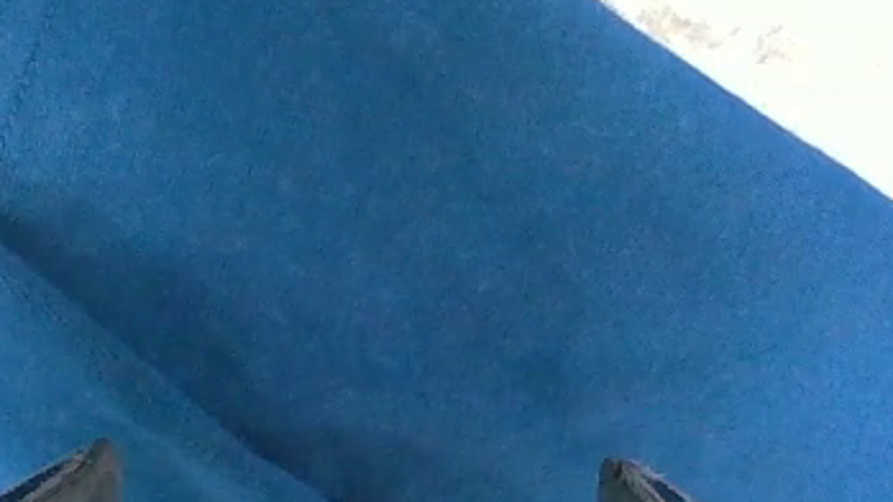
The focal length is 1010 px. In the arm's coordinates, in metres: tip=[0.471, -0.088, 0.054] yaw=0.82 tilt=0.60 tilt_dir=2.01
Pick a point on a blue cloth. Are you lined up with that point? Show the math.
Blue cloth: at (162, 126)
Going straight down, the gripper lands at: (316, 391)
Gap right in the picture ≈ -0.025 m
Gap up in the picture ≈ 0.048 m
Picture right, in the arm's axes = (cos(yaw), sin(yaw)) = (cos(0.82), sin(0.82)) = (0.682, 0.731)
Picture up, in the arm's axes = (-sin(yaw), cos(yaw)) = (-0.731, 0.682)
Move = gap right × picture right + gap up × picture up = -0.025 × (0.682, 0.731) + 0.048 × (-0.731, 0.682) = (-0.052, 0.014) m
New position = tip + move = (0.471, -0.088) + (-0.052, 0.014) = (0.419, -0.074) m
Length of the move = √((-0.052)² + 0.014²) = 0.054 m
Lined up (within 0.02 m)? 0.054 ≥ 0.02, so no
